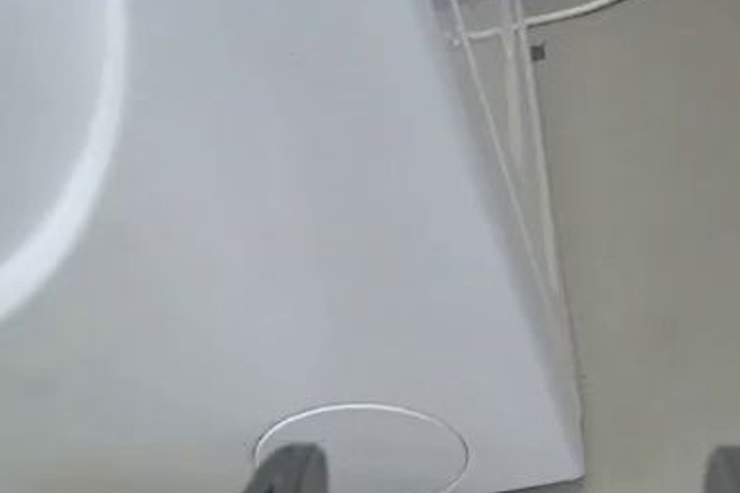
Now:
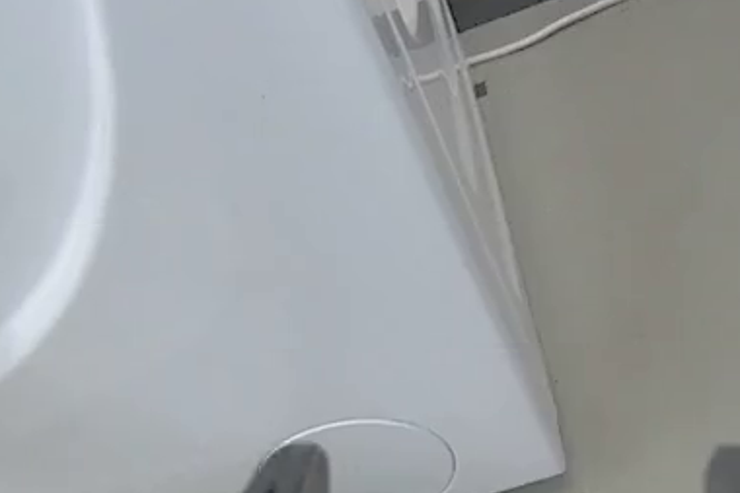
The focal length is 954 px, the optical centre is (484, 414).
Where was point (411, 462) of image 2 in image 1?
[421, 453]
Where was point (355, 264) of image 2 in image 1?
[380, 242]
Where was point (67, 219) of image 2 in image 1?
[72, 164]
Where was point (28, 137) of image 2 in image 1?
[34, 71]
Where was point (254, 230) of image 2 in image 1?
[273, 197]
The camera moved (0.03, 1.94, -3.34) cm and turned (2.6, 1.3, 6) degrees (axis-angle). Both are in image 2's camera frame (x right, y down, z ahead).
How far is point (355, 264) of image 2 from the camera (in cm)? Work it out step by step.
In image 1: (380, 242)
Lens distortion: small
Corrected for the turn = (380, 242) rotated by (-2.6, -1.3, -6) degrees = (344, 299)
Shift in y = 299 - 264 = 35 px
Pixels from centre = 299 - 414 = -115 px
Depth = (focal length * move down - pixels from centre * move ahead) / shift = (954 * 1.94 - (-115) * (-3.34)) / 35 = (1850.76 - 384.1) / 35 = 1466.66 / 35 = 41.9 cm
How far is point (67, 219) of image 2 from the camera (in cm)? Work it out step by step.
In image 1: (72, 164)
Lens distortion: small
Corrected for the turn = (72, 164) rotated by (-2.6, -1.3, -6) degrees = (29, 253)
Shift in x = 29 - 67 = -38 px
Pixels from centre = 29 - 484 = -455 px
Depth = (focal length * move right - pixels from centre * move ahead) / shift = (954 * 0.03 - (-455) * (-3.34)) / (-38) = (28.62 - 1519.7) / (-38) = -1491.08 / (-38) = 39.2 cm
